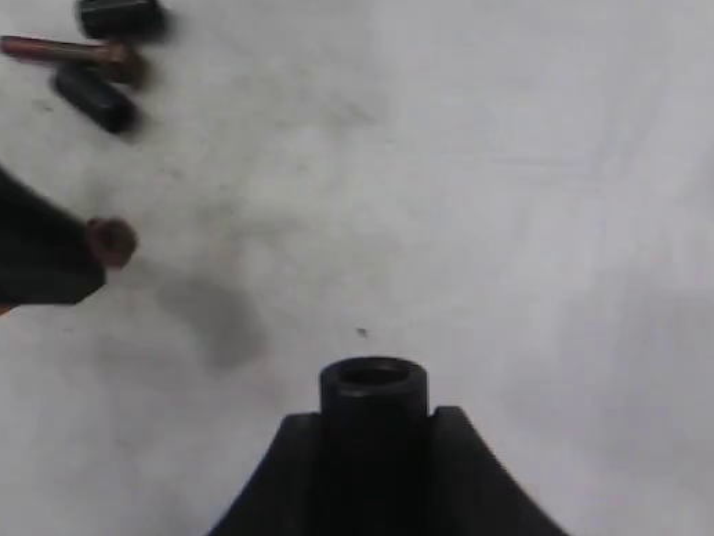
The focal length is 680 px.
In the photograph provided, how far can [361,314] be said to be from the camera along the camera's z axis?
0.249 m

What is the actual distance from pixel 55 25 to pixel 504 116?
7.01 inches

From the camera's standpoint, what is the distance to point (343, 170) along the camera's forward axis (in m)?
0.255

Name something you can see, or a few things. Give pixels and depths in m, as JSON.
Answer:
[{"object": "black sleeve", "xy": [374, 478], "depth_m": 0.102}]

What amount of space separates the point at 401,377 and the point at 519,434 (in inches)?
5.49

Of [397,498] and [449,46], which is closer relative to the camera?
[397,498]

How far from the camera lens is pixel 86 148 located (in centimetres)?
26.3

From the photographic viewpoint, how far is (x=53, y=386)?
10.05 inches

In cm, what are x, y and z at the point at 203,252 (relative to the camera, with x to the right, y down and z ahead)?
(-5.8, -0.6, 25.6)

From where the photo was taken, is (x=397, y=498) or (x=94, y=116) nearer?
(x=397, y=498)

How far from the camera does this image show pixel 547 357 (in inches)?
9.51

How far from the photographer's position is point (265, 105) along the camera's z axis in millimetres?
260

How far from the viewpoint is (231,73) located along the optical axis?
0.858ft

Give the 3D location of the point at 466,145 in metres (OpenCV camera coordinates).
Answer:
(0.041, -0.046, 0.252)

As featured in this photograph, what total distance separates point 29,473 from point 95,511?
0.029 m

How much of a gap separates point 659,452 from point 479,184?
4.43 inches

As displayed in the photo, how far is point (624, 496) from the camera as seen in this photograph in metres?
0.234
